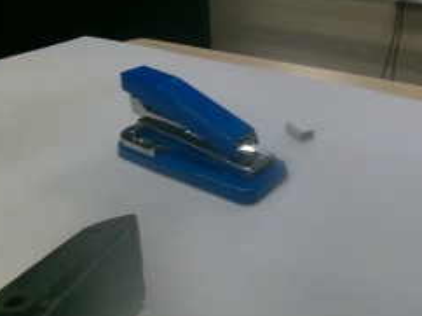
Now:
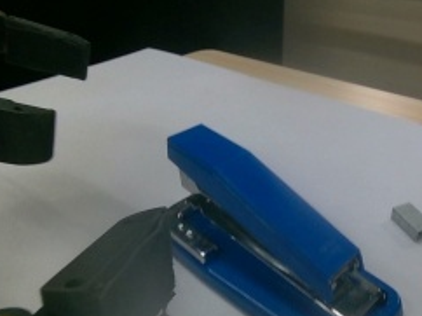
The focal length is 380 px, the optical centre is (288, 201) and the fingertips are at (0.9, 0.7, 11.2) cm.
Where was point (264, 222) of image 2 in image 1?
[192, 115]
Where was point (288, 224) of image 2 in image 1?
[207, 115]
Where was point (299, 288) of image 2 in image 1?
[216, 157]
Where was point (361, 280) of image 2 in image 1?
[258, 151]
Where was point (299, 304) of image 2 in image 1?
[218, 168]
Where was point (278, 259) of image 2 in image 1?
[202, 140]
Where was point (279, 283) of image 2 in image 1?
[205, 158]
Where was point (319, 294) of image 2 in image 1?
[230, 155]
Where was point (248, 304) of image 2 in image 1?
[183, 174]
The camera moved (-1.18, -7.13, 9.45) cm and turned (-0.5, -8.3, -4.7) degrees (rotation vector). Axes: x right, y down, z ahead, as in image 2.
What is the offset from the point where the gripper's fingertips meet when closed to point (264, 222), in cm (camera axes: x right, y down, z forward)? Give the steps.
Same point in image 1: (192, 115)
Lens distortion: small
With the camera's turn undone = (192, 115) rotated by (0.5, 8.3, 4.7) degrees = (256, 108)
Disparity in y = 108 − 222 = -114 px
Pixels from centre = 108 − 201 = -93 px
Depth = (focal length × move down − pixels from centre × move ahead) / disparity = (380 × (-7.13) − (-93) × 9.45) / (-114) = (-2709.4 − (-878.85)) / (-114) = -1830.55 / (-114) = 16.1 cm
Right of the camera = (x − centre x) × depth / focal length = (264 − 288) × 16.1 / 380 = -1.0 cm
Down from the camera = (y − centre y) × depth / focal length = (222 − 201) × 16.1 / 380 = 0.9 cm
From the fingertips = (right, down, depth) − fingertips = (-1.0, 0.9, 16.1) − (0.9, 0.7, 11.2) = (-1.9, 0.2, 4.9) cm
Would closing now pinch that exact spot? no
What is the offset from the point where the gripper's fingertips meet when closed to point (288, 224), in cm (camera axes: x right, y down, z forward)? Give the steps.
Same point in image 1: (207, 115)
Lens distortion: small
With the camera's turn undone = (207, 115) rotated by (0.5, 8.3, 4.7) degrees = (270, 109)
Disparity in y = 109 − 224 = -115 px
Pixels from centre = 109 − 201 = -92 px
Depth = (focal length × move down − pixels from centre × move ahead) / disparity = (380 × (-7.13) − (-92) × 9.45) / (-115) = (-2709.4 − (-869.4)) / (-115) = -1840 / (-115) = 16.0 cm
Right of the camera = (x − centre x) × depth / focal length = (288 − 288) × 16.0 / 380 = 0.0 cm
Down from the camera = (y − centre y) × depth / focal length = (224 − 201) × 16.0 / 380 = 1.0 cm
From the fingertips = (right, down, depth) − fingertips = (0.0, 1.0, 16.0) − (0.9, 0.7, 11.2) = (-0.9, 0.3, 4.8) cm
Would closing now pinch that exact spot? no
